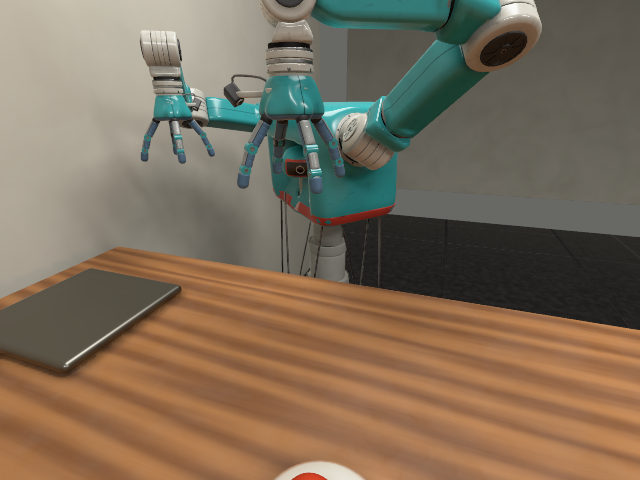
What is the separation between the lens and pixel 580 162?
13.660 ft

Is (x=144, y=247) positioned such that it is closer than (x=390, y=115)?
No

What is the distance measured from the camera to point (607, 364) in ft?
1.647

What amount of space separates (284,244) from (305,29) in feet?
5.850

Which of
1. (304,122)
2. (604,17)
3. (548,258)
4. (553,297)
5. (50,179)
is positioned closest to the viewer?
(304,122)

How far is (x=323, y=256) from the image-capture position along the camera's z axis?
1075mm

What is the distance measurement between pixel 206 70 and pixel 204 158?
1.063ft

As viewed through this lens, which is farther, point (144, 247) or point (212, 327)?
point (144, 247)

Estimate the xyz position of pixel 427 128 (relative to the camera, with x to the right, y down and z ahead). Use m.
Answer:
(1.457, -1.511, 4.594)

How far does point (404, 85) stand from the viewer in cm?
59.1

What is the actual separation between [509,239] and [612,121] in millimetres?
2243

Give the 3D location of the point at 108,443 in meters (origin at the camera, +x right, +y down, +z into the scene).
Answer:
(-0.246, 0.236, 0.394)

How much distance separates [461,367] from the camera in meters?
0.499

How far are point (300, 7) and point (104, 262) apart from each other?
760mm

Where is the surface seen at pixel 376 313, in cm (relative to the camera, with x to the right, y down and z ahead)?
(10.5, 13.6, 62.8)

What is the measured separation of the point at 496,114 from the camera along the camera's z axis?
4273mm

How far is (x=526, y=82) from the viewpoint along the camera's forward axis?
4.055 meters

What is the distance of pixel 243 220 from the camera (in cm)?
164.7

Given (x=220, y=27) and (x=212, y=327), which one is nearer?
(x=212, y=327)

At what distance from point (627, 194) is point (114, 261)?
540.4 cm

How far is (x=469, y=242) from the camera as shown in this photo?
311.1 cm

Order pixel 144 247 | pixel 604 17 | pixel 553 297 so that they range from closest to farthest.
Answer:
pixel 144 247, pixel 553 297, pixel 604 17

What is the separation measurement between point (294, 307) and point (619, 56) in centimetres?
498.8
